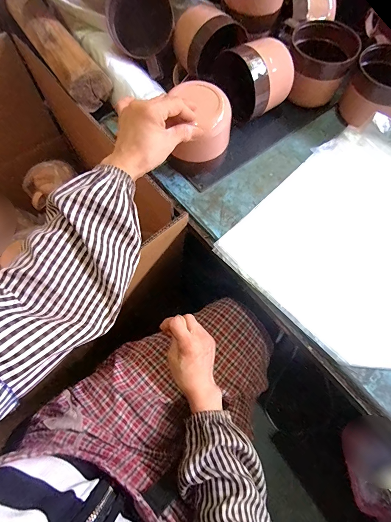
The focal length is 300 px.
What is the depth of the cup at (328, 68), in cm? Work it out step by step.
Endpoints: (321, 20), (321, 106)
True span ≈ 14.9 cm
Apparent span = 106 - 20 = 86 px
Distance = focal length × true span / apparent span = 300 × 14.9 / 86 = 52.0 cm
